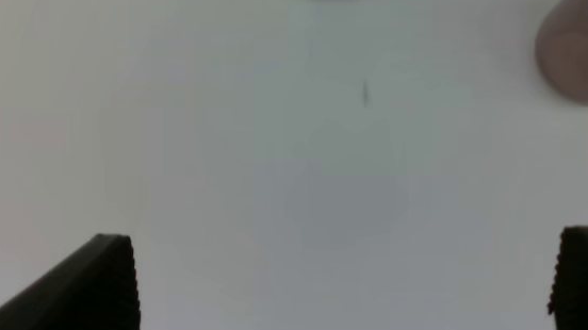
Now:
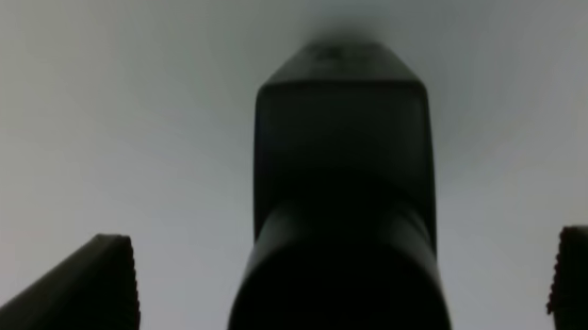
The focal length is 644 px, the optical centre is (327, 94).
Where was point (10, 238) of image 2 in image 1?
[124, 5]
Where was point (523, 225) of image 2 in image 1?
[445, 8]
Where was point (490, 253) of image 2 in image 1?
[425, 25]
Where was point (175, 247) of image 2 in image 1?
[228, 15]
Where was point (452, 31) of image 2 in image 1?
out of view
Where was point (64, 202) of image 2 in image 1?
out of view
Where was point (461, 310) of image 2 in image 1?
[408, 60]
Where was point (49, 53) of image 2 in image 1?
out of view
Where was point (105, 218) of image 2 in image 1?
out of view
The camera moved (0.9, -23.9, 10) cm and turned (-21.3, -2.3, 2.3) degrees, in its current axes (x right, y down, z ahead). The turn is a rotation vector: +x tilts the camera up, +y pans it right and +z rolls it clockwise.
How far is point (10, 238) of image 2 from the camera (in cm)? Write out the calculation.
In image 1: (124, 5)
Lens distortion: small
With the camera's turn undone = (124, 5) rotated by (21.3, 2.3, -2.3) degrees = (119, -253)
Parallax in y = -253 − 238 = -491 px
Pixels from centre = -253 − 94 = -347 px
Depth = (focal length × move down − pixels from centre × move ahead) ÷ parallax = (644 × (-23.9) − (-347) × 10) ÷ (-491) = (-15391.6 − (-3470)) ÷ (-491) = -11921.6 ÷ (-491) = 24.3 cm
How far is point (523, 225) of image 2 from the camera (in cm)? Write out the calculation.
In image 1: (445, 8)
Lens distortion: small
With the camera's turn undone = (445, 8) rotated by (21.3, 2.3, -2.3) degrees = (481, -270)
Parallax in y = -270 − 225 = -495 px
Pixels from centre = -270 − 94 = -364 px
Depth = (focal length × move down − pixels from centre × move ahead) ÷ parallax = (644 × (-23.9) − (-364) × 10) ÷ (-495) = (-15391.6 − (-3640)) ÷ (-495) = -11751.6 ÷ (-495) = 23.7 cm
